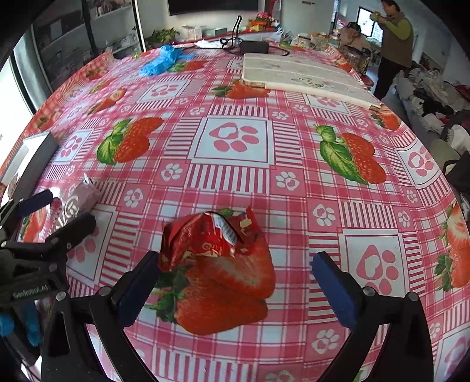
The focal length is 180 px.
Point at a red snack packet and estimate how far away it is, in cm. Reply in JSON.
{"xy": [209, 234], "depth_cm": 9.7}
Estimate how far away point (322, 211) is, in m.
0.132
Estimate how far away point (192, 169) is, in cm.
15.1
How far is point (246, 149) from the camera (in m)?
0.162
